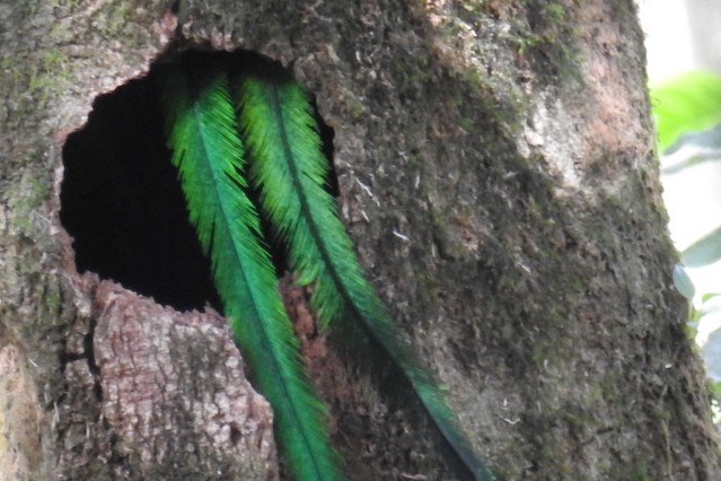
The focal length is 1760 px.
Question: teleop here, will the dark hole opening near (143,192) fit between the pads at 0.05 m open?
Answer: No.

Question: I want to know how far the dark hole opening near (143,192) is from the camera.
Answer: Around 0.760 m.

